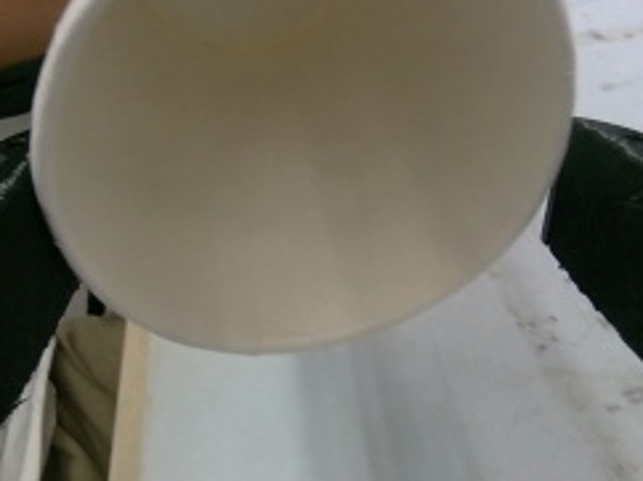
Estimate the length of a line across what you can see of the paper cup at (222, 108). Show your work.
Physical span ≈ 7.4 cm
Edges: (35, 108), (569, 108)
Apparent span = 569 - 35 = 534 px
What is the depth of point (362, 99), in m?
0.13
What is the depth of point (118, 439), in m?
0.20
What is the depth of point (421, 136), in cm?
11.1
